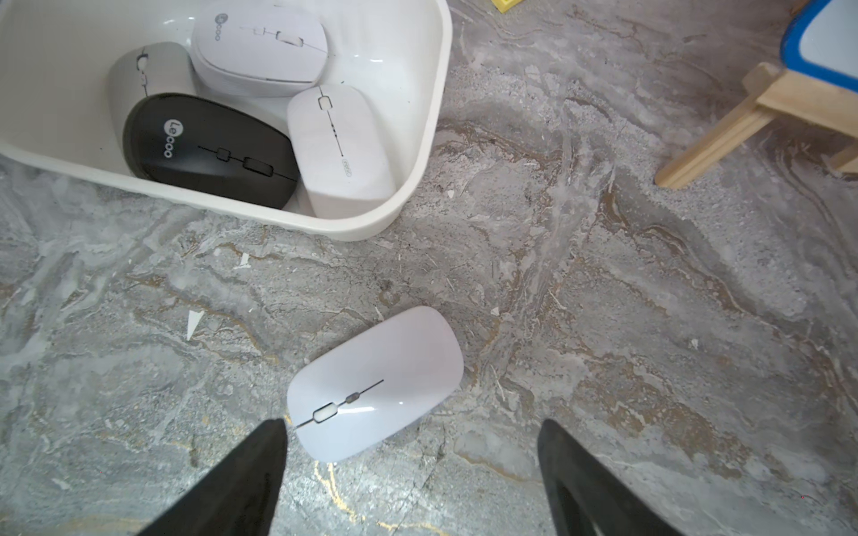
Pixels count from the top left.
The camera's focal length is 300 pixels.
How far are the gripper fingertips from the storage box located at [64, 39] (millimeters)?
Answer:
I estimate 297 millimeters.
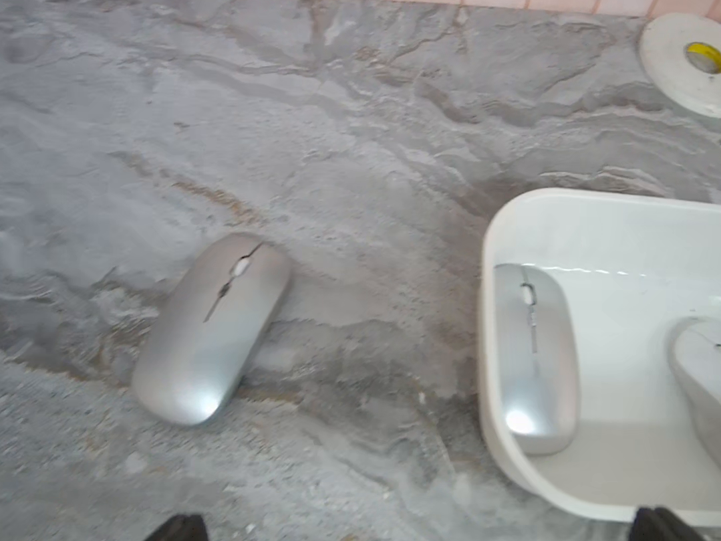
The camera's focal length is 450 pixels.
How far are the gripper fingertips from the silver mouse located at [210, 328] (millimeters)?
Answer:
I estimate 191 millimeters.
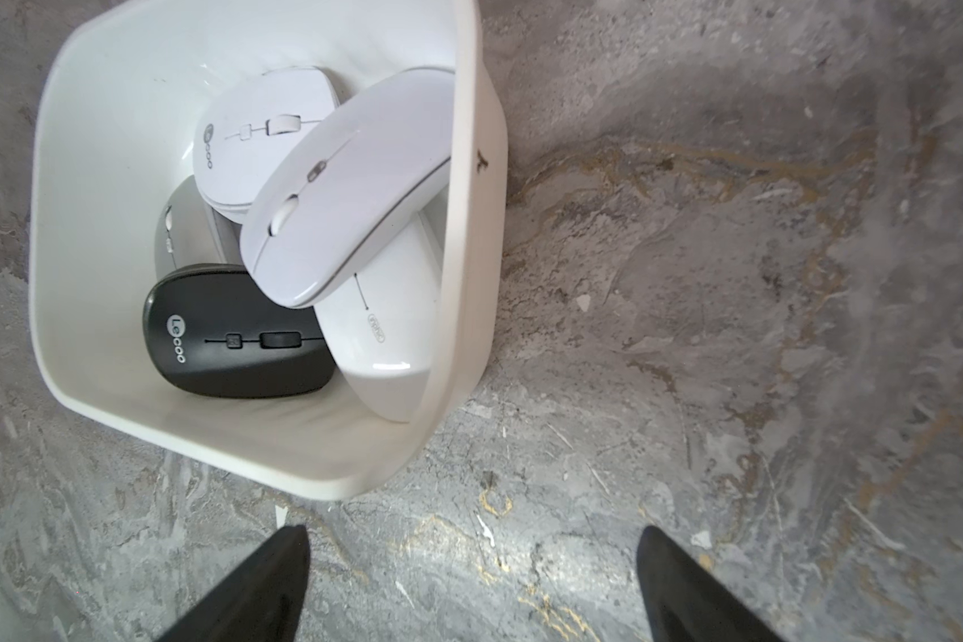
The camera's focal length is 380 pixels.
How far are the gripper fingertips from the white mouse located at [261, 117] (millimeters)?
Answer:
I estimate 190 millimeters.
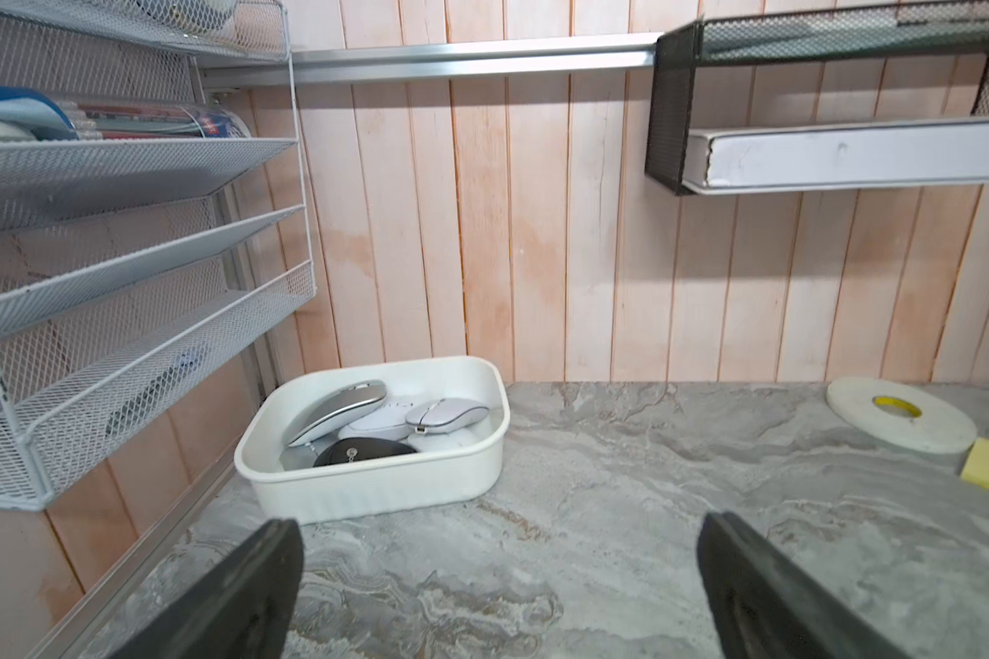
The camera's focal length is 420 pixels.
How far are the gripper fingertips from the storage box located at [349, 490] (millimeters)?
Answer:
I estimate 315 millimeters.
